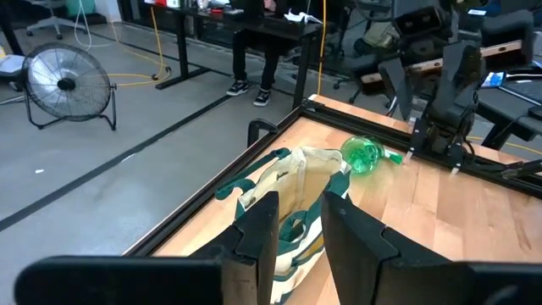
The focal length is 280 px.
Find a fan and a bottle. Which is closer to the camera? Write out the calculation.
Fan: pixel (69, 87), depth ~ 200.8 cm
Bottle: pixel (364, 151), depth ~ 58.2 cm
Comparison: 58.2 < 200.8
Answer: bottle
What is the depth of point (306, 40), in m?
2.24
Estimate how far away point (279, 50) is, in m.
2.51
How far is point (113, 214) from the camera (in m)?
1.51
